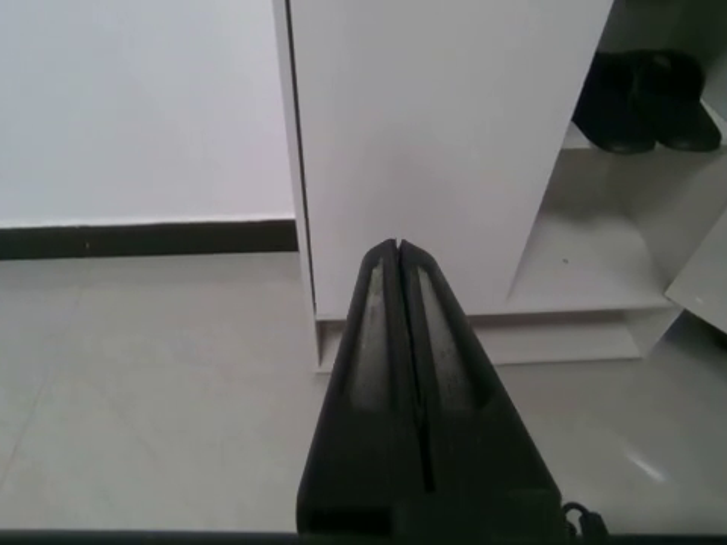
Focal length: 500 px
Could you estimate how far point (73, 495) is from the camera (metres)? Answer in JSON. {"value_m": 0.518}
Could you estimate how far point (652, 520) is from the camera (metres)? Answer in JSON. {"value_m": 0.525}
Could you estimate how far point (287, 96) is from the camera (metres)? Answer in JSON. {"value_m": 0.339}
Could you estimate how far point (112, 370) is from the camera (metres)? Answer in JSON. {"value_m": 0.614}
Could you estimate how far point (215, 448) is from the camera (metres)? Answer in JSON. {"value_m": 0.557}
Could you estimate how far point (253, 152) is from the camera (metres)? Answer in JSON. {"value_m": 0.626}
